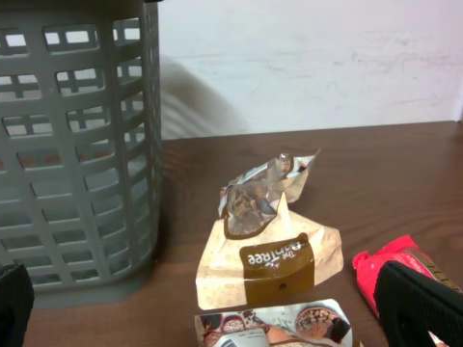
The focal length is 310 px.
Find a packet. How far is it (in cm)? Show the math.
Position in the image: (308, 324)
Edge pixels: (195, 323), (349, 323)
Size in pixels = 349 − 195 = 154 px
Real size ≈ 13.0 cm
Distance = focal length × real size ÷ size in pixels = 310 × 13.0 ÷ 154 = 26.2 cm
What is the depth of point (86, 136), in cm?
19.0
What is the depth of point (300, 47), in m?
0.554
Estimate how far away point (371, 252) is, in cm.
33.9
